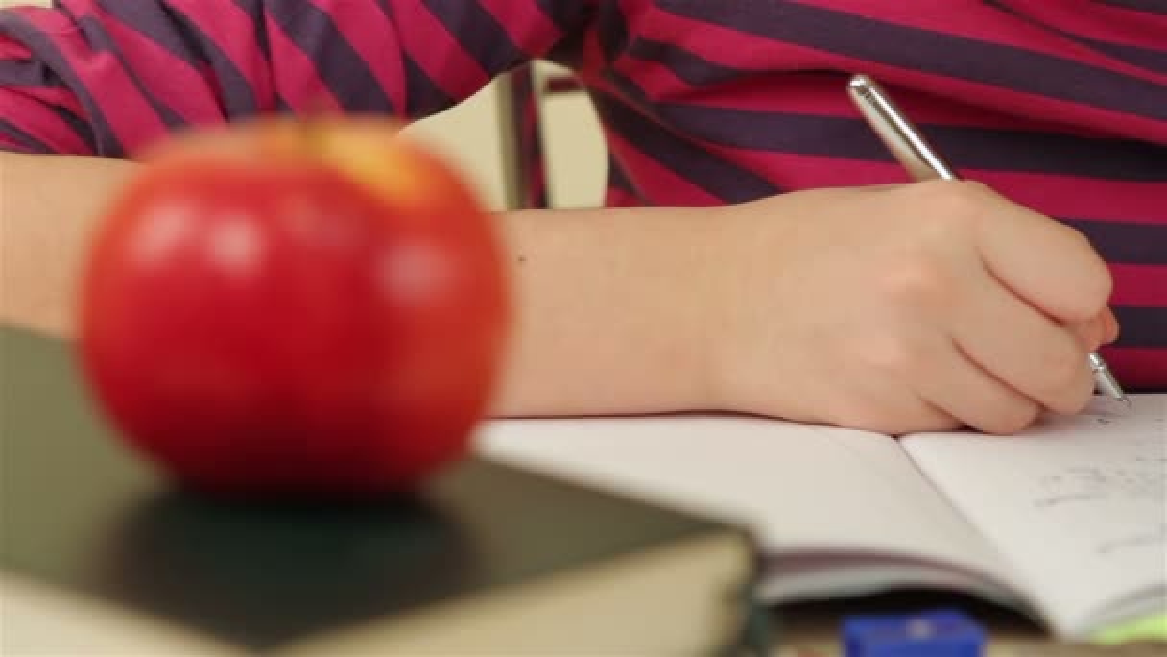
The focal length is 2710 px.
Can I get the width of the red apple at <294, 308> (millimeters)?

72 mm

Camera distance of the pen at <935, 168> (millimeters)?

757 mm

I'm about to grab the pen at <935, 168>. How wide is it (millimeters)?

10 mm

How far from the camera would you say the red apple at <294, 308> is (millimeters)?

458 mm

